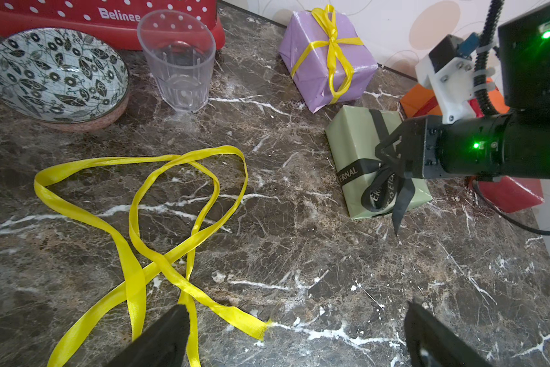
### Am I, at my fingertips, closer than 4 in to the yellow ribbon at (x=129, y=292)?
A) No B) Yes
A

### you're the gripper. is the patterned bowl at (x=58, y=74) less than 30 in from your fingertips?
A) Yes B) No
A

### Along the tool's pointing axis, how far past the tip is the olive green box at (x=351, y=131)?
A) 5.4 in B) 25.1 in C) 11.6 in
C

